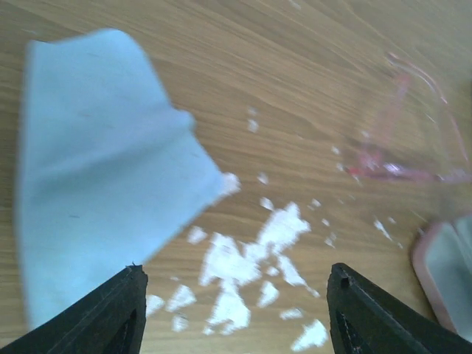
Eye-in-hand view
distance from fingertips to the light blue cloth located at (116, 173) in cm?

10.1 centimeters

